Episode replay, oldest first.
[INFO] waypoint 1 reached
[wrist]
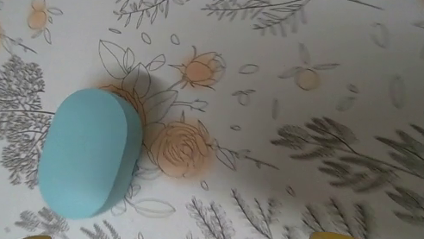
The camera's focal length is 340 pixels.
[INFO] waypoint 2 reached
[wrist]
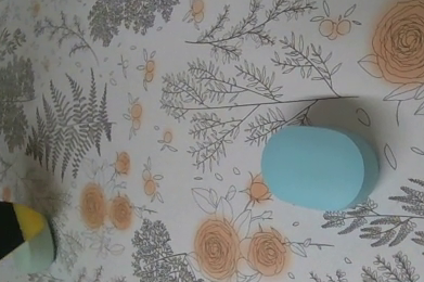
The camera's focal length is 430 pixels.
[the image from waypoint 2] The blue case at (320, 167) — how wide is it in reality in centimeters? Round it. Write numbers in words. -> Four centimetres
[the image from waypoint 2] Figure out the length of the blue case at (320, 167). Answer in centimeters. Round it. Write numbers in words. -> Six centimetres
